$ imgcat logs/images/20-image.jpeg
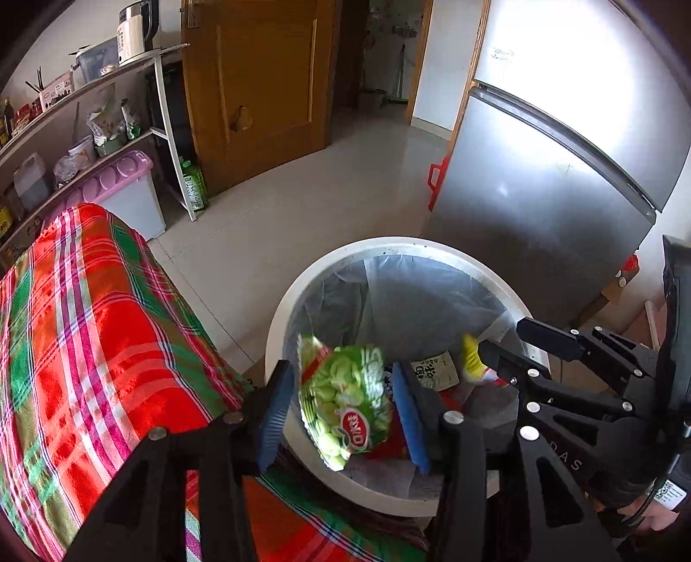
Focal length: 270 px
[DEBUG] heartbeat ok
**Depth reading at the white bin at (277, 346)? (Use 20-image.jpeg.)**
It's roughly 0.177 m from the lens.

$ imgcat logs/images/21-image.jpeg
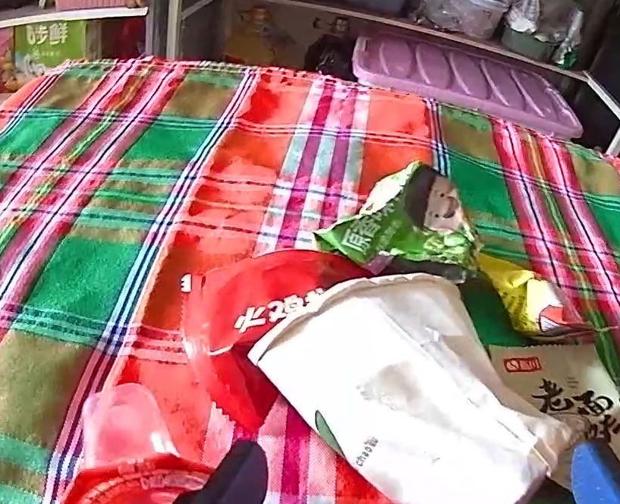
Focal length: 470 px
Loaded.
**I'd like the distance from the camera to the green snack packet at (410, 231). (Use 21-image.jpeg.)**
0.185 m from the camera.

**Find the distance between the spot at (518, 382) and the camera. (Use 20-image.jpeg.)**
The camera is 0.117 m from the spot at (518, 382).

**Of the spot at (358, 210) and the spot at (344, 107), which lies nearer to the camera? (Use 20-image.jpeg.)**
It looks like the spot at (358, 210) is nearer.

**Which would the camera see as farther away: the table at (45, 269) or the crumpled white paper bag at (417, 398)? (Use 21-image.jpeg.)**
The table, it's more distant.

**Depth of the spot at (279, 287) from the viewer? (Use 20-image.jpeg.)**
0.805 m from the camera.

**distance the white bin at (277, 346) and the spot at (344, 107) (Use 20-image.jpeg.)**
Just about 2.772 m.

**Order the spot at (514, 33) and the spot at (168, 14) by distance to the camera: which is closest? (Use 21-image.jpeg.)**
The nearer one is the spot at (168, 14).

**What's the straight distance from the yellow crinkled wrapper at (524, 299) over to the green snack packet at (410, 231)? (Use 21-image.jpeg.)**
roughly 0.053 m

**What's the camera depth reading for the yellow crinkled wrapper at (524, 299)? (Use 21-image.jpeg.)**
It's roughly 0.170 m from the lens.

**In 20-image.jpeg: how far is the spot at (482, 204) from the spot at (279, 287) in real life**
0.614 m or so.

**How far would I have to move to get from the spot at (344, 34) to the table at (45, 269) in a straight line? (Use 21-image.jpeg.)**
Close to 1.102 m.

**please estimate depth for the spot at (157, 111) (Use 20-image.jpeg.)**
Maybe 0.673 m.

